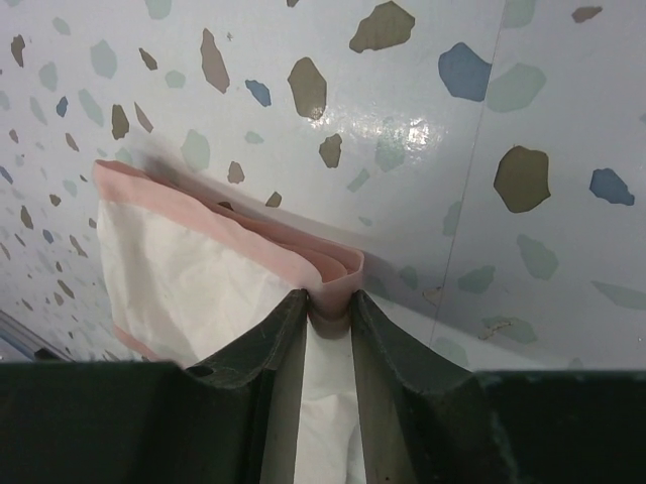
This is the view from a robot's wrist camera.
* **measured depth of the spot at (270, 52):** 12.9 cm
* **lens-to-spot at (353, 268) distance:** 15.0 cm
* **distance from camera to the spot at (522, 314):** 12.8 cm
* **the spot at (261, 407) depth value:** 6.2 cm
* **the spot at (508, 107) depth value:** 10.2 cm
